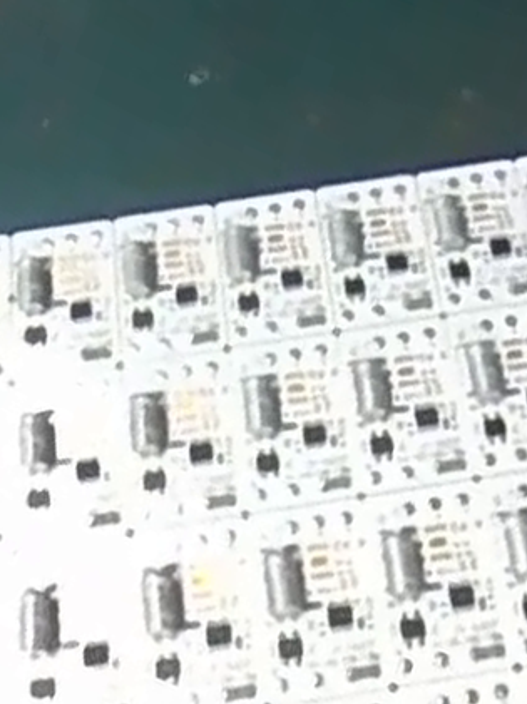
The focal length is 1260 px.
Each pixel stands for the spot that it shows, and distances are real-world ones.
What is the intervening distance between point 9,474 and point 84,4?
135 millimetres

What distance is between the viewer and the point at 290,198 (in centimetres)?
31.4

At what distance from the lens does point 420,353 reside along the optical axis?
29.4 cm

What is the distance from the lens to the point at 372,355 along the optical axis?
0.295 meters

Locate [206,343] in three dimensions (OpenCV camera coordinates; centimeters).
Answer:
(-1.3, -0.2, 30.0)

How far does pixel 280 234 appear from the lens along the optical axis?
31.0 centimetres

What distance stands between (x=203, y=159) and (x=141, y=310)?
44mm

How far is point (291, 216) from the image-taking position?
31.2 centimetres

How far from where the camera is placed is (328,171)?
316 millimetres

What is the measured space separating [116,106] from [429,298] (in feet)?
0.323

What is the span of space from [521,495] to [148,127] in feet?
0.438

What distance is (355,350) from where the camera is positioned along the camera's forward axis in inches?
11.64

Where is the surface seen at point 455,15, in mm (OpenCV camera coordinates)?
(53, -93, 337)

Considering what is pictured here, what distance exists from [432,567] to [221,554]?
4.5 centimetres

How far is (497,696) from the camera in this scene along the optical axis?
261 millimetres

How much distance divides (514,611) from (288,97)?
0.479ft

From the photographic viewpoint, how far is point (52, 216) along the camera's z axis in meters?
0.317

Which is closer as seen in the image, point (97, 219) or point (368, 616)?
point (368, 616)

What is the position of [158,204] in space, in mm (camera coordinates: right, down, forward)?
(-26, -37, 316)
